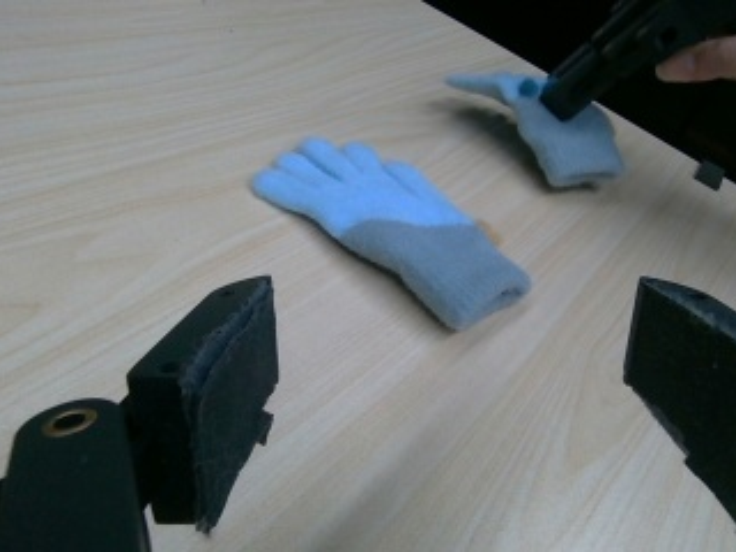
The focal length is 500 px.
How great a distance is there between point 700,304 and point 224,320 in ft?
0.258

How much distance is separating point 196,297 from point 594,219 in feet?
0.770

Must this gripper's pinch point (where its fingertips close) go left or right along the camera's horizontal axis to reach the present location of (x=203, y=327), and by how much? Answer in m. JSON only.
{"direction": "left", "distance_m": 0.044}

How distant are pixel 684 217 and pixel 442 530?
11.50 inches

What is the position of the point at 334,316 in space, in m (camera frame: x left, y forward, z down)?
(0.013, 0.200, 0.016)

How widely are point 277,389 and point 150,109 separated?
0.579ft

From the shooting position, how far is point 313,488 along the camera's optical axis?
0.152 meters

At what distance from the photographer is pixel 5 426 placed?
146 mm

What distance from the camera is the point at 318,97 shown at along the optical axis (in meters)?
0.319

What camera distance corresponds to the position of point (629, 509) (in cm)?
16.8

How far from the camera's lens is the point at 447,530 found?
0.496 feet

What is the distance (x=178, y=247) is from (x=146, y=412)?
15.0cm

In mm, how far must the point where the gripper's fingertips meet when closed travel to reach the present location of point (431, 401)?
80

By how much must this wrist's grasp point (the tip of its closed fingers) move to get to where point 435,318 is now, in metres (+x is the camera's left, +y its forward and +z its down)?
(-0.010, 0.099, 0.011)

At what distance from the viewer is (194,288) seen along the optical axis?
0.636 ft

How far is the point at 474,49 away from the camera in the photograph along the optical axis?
45.5 centimetres

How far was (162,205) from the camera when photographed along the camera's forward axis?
0.220m

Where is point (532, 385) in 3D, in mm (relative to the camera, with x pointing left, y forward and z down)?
(-67, 198, 44)

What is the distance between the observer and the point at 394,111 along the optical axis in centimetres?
33.2

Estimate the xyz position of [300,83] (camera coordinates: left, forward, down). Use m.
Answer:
(0.043, 0.326, -0.124)

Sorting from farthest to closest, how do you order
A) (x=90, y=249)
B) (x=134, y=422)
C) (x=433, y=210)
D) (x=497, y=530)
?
1. (x=433, y=210)
2. (x=90, y=249)
3. (x=497, y=530)
4. (x=134, y=422)

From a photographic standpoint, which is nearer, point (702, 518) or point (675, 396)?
point (675, 396)

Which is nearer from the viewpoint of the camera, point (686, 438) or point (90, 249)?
point (686, 438)

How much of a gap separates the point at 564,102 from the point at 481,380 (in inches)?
7.65

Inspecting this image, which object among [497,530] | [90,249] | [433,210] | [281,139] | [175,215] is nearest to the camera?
[497,530]

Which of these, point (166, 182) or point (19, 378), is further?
point (166, 182)

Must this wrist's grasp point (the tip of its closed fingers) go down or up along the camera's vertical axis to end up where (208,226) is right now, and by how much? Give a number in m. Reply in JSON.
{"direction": "up", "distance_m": 0.029}
